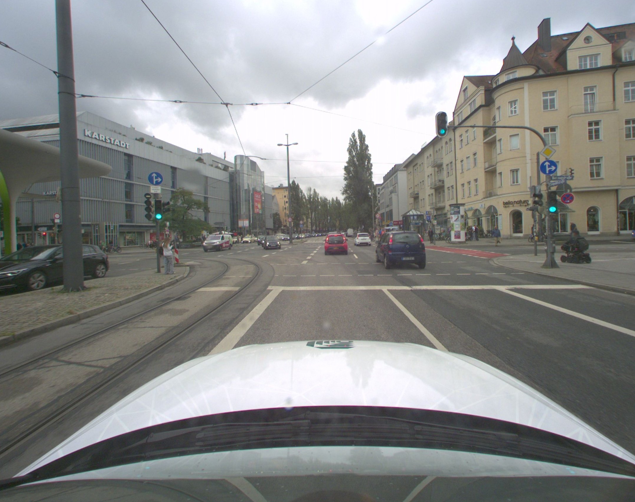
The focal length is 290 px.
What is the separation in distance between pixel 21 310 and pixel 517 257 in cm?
1910

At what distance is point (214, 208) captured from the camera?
79064 millimetres

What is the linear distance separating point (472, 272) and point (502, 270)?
1327 millimetres

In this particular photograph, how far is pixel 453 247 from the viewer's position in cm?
2432

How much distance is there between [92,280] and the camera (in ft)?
34.0

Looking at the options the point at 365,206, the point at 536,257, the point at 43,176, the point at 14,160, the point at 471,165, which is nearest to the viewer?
the point at 536,257

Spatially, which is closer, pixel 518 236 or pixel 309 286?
pixel 309 286

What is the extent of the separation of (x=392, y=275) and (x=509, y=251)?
1330 cm

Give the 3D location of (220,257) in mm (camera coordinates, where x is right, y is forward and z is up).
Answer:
(-7502, 22569, -449)

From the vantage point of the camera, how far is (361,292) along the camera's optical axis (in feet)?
24.2

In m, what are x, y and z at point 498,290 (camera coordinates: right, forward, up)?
(4.72, 7.38, -1.00)

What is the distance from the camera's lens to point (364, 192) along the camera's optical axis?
7751cm

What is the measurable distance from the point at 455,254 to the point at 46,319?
18.7 metres

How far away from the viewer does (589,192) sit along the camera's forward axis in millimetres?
28671

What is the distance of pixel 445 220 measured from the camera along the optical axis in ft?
165

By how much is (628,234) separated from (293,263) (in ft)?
118

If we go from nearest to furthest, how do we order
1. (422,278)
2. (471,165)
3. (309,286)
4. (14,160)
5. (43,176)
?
1. (309,286)
2. (422,278)
3. (14,160)
4. (43,176)
5. (471,165)

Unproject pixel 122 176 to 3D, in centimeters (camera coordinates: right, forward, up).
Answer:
(-3583, 5296, 1358)

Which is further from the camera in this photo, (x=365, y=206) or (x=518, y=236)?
(x=365, y=206)

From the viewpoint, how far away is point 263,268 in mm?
13048

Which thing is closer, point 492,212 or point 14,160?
point 14,160

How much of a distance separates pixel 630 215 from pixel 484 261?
31.8 m

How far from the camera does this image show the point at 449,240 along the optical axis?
1188 inches
